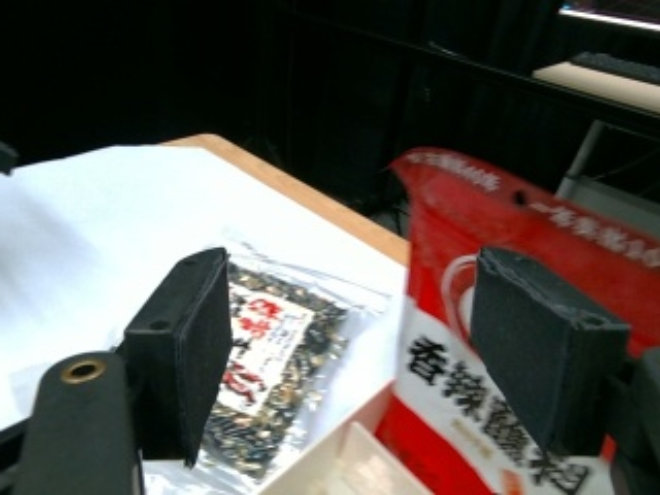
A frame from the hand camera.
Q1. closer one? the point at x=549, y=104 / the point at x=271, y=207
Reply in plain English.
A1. Closer: the point at x=271, y=207

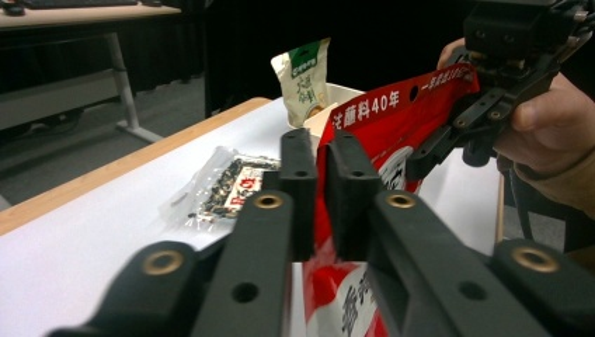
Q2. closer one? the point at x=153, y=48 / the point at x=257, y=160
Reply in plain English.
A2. Closer: the point at x=257, y=160

